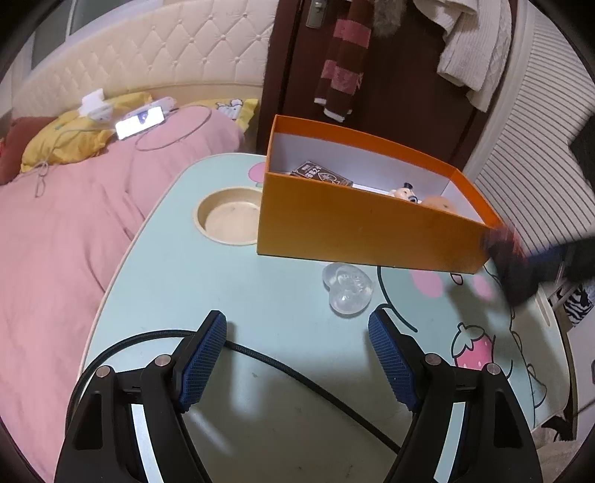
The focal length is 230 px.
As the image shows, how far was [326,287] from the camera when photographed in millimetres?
158

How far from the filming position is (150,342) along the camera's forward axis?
0.107m

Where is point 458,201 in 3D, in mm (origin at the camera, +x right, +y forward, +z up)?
(203, 233, 65)

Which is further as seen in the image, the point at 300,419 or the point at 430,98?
the point at 430,98

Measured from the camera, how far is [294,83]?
56.7cm

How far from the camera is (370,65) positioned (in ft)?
1.599

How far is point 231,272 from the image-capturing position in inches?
5.97

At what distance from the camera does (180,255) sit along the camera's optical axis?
0.152 metres

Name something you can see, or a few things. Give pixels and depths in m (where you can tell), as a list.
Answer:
- pink bed (55, 222)
- small figurine (405, 193): 0.214 m
- brown plush (439, 204)
- black cable (297, 371)
- card pack (319, 174): 0.216 m
- pale green table (167, 260): 0.147 m

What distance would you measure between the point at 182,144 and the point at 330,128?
371 millimetres

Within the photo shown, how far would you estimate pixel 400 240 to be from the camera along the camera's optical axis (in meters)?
0.156

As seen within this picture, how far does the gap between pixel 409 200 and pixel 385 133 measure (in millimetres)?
597

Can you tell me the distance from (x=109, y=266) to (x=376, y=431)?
1.041 ft

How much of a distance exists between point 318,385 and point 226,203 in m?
0.179

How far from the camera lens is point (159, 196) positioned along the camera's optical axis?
0.315m

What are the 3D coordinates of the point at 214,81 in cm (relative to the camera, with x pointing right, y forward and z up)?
(-26.8, 54.7, 55.3)

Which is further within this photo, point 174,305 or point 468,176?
point 468,176

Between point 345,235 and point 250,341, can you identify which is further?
point 345,235
